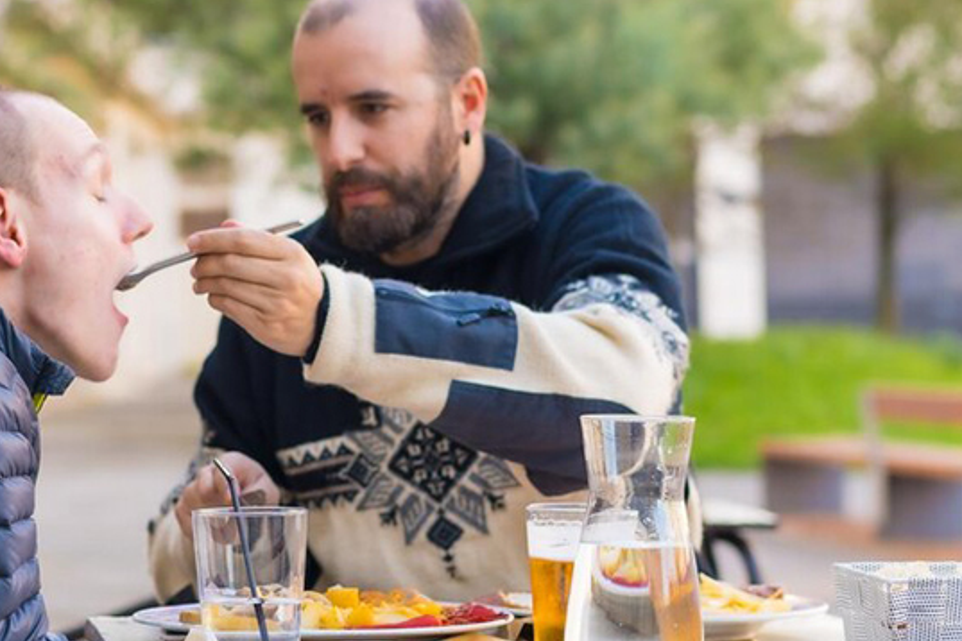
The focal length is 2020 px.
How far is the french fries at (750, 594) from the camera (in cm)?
259.4
